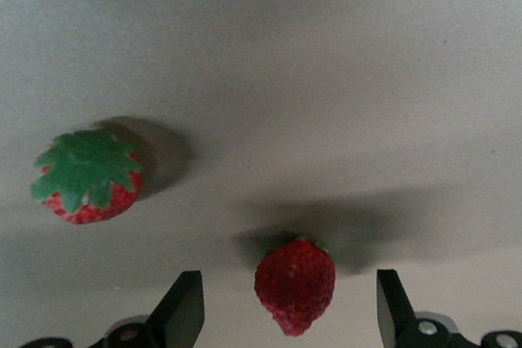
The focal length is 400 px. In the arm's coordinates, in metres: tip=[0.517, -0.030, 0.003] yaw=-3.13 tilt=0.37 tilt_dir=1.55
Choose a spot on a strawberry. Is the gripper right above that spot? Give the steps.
Strawberry: at (294, 286)
Spot straight below the gripper: (289, 285)
Gap right in the picture ~ 0.003 m
Gap up in the picture ~ 0.012 m
Picture right, in the arm's axes = (cos(yaw), sin(yaw)) = (cos(-3.13), sin(-3.13)) = (-1.000, -0.012)
Picture up, in the arm's axes = (-sin(yaw), cos(yaw)) = (0.012, -1.000)
Move = gap right * picture right + gap up * picture up = 0.003 * (-1.000, -0.012) + 0.012 * (0.012, -1.000) = (-0.003, -0.012) m
Goal = tip + move = (0.517, -0.030) + (-0.003, -0.012) = (0.514, -0.042) m
Distance to move = sqrt((-0.003)**2 + (-0.012)**2) = 0.012 m
Lined up (within 0.02 m)? 0.012 < 0.02, so yes
